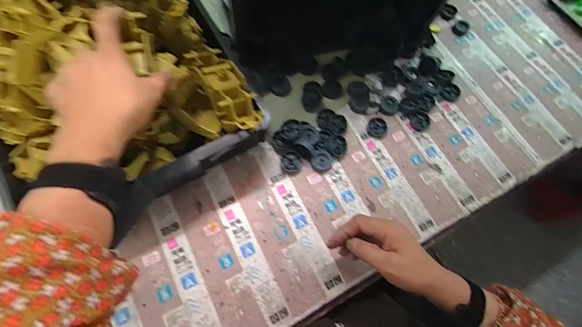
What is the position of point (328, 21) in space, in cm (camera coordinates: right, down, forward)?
(7.0, -26.1, 49.6)

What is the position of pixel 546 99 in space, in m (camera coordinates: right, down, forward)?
(0.485, -0.121, 0.512)

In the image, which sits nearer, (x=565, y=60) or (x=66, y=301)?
(x=66, y=301)

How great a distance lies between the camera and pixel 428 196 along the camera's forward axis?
1.570 feet

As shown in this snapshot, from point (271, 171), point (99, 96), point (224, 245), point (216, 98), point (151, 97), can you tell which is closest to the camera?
point (99, 96)

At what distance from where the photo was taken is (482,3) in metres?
0.62

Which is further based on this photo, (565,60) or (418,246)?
(565,60)

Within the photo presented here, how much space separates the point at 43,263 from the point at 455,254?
123.4 cm

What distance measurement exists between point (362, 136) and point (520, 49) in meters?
0.40

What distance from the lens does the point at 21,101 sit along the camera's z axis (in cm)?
32.6

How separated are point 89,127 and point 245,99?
0.647 ft

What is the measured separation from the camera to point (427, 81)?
0.55 m

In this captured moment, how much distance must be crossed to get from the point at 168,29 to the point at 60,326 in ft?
1.17

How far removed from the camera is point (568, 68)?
1.686ft

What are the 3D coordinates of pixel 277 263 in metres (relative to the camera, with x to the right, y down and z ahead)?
(-0.021, 0.157, 0.424)

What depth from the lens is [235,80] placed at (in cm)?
39.8

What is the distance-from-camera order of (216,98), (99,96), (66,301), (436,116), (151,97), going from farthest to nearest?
(436,116), (216,98), (151,97), (99,96), (66,301)

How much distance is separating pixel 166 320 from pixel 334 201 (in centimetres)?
30.8

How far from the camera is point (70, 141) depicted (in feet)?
0.73

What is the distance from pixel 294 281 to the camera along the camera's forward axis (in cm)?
41.5

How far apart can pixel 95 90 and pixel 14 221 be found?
12.4cm

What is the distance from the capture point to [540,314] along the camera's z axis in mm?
314

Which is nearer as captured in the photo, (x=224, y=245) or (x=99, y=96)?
(x=99, y=96)
